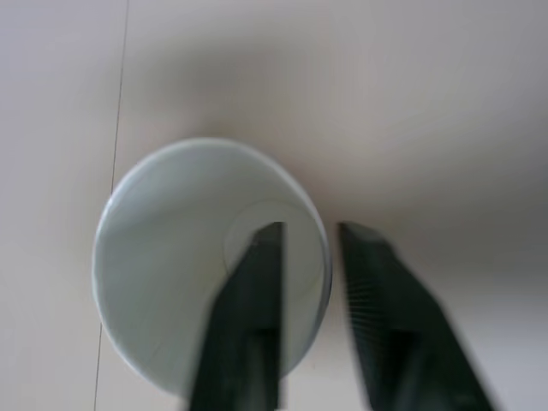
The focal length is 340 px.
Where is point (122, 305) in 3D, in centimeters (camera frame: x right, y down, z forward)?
(-4.7, 3.1, 10.4)

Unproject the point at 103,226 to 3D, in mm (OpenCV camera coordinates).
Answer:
(-52, 6, 103)

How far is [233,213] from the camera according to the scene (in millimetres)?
148

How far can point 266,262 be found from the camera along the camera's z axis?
0.073m

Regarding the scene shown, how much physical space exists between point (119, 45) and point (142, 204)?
0.149 m

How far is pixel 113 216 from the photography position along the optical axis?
10.5 cm

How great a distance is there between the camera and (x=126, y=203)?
10.6 cm

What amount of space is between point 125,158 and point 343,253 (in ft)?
0.540

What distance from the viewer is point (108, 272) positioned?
0.104 metres

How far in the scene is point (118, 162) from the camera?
20.7cm

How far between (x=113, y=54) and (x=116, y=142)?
0.183 ft

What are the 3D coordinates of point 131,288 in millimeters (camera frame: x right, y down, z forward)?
(-46, 26, 109)

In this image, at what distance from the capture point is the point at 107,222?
0.104 m

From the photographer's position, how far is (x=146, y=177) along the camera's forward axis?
0.342ft

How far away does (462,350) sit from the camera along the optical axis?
64 millimetres
